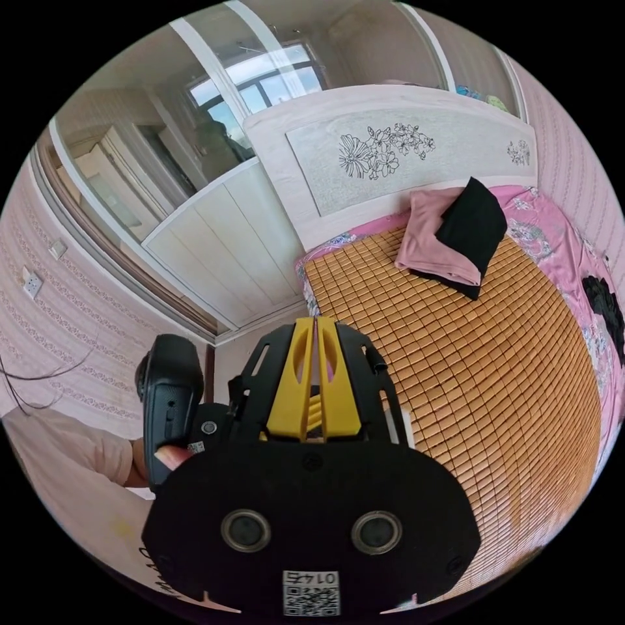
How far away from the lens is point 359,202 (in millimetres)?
686

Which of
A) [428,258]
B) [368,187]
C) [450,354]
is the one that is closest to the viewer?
[450,354]

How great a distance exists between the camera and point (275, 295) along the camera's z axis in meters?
1.32

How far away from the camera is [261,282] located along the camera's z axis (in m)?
1.19

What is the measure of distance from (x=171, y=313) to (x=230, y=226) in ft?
2.85

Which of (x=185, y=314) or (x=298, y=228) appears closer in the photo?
(x=298, y=228)

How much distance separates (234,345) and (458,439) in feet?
5.20

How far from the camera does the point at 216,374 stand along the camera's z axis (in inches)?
54.90

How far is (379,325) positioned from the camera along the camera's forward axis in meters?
0.53

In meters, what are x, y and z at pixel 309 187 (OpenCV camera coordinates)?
(-0.019, -0.516, 0.610)

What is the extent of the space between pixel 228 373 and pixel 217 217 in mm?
1153

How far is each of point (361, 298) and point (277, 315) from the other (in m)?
0.97

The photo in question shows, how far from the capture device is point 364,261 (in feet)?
2.22

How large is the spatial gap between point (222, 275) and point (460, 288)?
4.000ft

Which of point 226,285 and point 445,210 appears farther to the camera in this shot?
point 226,285

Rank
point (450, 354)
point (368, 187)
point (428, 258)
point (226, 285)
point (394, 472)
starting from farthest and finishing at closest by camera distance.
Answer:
point (226, 285), point (368, 187), point (428, 258), point (450, 354), point (394, 472)

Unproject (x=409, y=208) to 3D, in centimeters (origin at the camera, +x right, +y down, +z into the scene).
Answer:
(46.6, -54.0, 72.6)

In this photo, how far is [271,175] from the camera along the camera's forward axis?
555 mm

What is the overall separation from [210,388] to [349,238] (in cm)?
148.3

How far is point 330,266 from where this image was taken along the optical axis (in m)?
0.72

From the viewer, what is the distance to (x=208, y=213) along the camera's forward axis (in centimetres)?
73.1

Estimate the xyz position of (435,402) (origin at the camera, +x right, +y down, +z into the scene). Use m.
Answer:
(0.309, 0.212, 0.373)

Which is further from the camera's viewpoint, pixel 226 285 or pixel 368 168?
pixel 226 285
